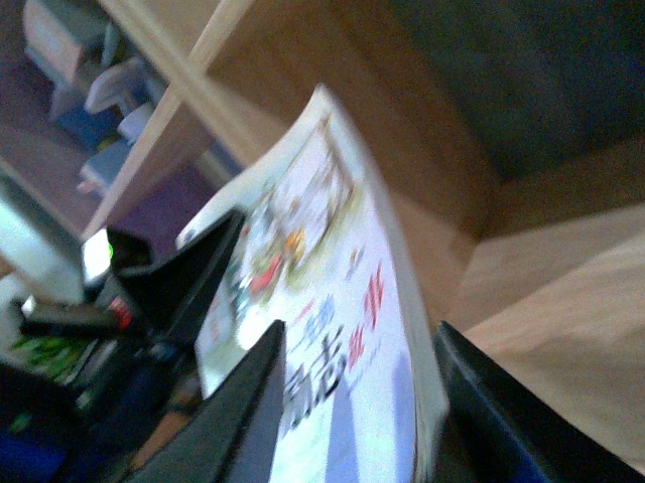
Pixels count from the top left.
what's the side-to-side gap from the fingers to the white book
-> 0.4 cm left
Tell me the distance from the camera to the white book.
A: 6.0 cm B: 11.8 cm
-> B: 11.8 cm
